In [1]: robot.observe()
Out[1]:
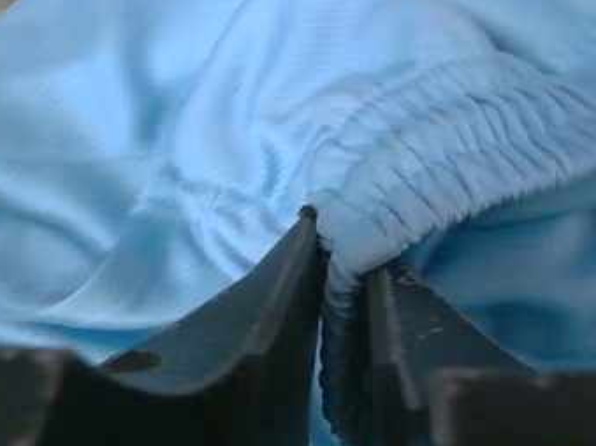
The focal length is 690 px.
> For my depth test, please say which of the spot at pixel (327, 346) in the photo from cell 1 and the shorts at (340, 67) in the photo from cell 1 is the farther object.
The shorts at (340, 67) in the photo from cell 1.
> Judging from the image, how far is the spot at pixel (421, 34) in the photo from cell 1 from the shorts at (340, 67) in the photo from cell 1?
20mm.
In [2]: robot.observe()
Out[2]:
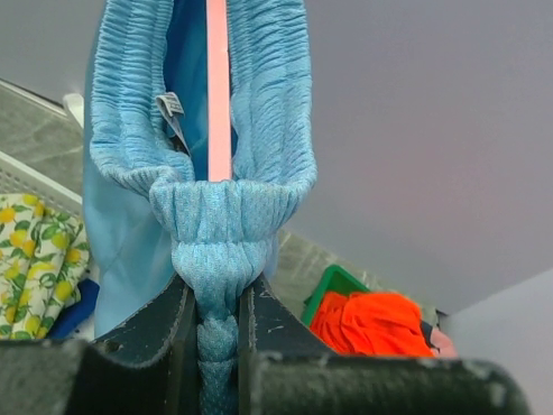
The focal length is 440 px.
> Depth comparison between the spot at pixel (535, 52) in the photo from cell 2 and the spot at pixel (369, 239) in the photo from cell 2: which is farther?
The spot at pixel (369, 239) in the photo from cell 2.
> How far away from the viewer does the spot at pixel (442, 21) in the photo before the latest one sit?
149mm.
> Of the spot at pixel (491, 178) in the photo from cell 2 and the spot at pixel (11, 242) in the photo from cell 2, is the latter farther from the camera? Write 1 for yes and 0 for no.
0
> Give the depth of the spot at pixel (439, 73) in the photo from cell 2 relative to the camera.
544mm.
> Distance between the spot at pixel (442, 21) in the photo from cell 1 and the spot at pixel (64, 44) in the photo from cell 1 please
100mm.
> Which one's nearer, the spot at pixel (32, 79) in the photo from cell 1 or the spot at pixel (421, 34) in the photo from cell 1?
The spot at pixel (421, 34) in the photo from cell 1.
